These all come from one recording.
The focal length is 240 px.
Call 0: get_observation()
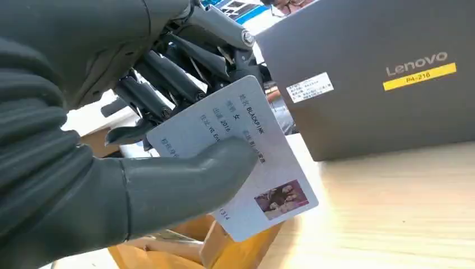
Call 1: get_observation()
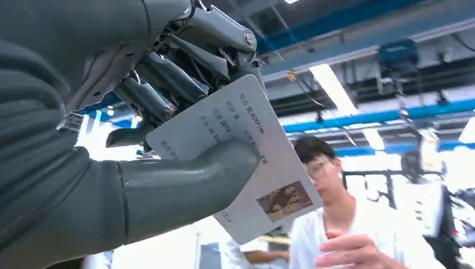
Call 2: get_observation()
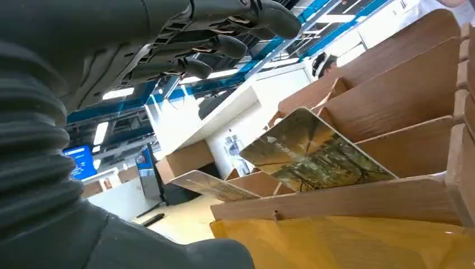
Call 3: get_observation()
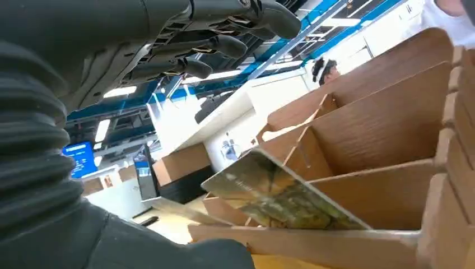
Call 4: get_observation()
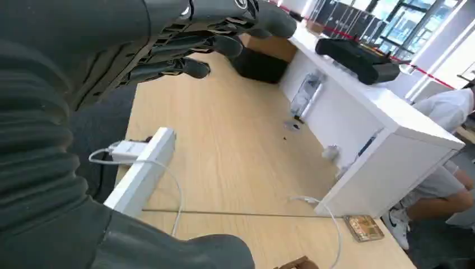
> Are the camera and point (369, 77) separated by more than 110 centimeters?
no
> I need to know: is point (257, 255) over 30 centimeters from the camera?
yes
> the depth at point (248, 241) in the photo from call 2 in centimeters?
It's about 21.1 centimeters away.
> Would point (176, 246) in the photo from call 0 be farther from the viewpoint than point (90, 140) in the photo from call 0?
no
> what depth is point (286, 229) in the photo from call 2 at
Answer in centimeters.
Looks like 16.5 centimeters.
